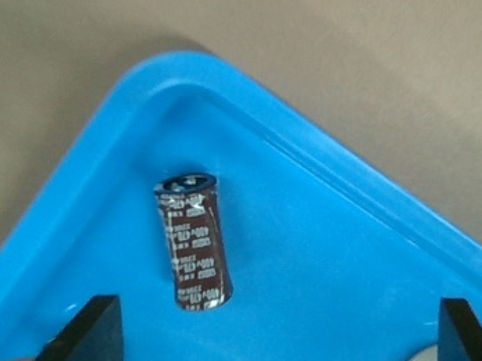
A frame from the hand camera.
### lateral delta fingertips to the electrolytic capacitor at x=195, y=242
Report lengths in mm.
46 millimeters to the left.

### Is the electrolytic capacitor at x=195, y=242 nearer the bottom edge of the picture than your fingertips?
No.

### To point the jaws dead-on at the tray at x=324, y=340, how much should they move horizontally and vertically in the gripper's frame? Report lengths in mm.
16 millimeters to the right and 72 millimeters down.

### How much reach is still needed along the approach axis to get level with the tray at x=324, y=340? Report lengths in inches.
5.2 inches.

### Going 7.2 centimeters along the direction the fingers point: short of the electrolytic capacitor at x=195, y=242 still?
Yes.

